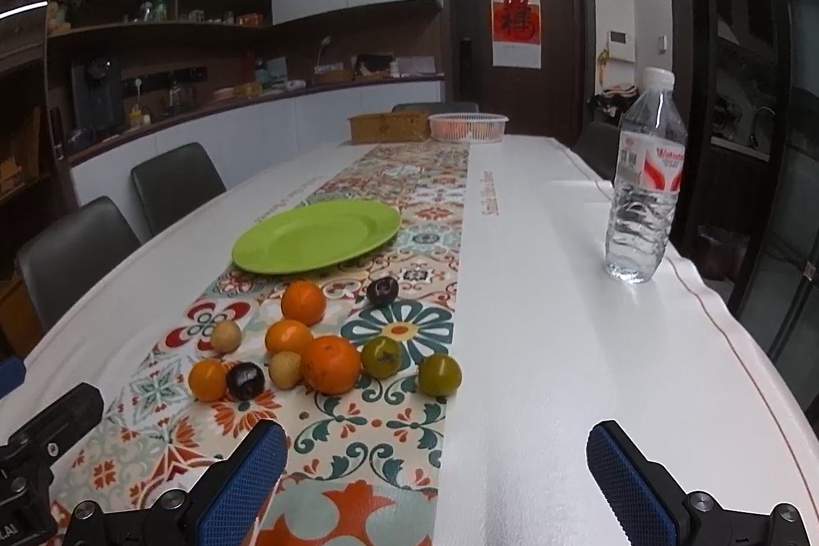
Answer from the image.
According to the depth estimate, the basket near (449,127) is 104.0 centimetres from the camera.
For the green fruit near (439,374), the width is 2.8 centimetres.
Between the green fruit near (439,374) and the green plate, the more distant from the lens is the green plate.
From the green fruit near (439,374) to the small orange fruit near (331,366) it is 6.9 centimetres.
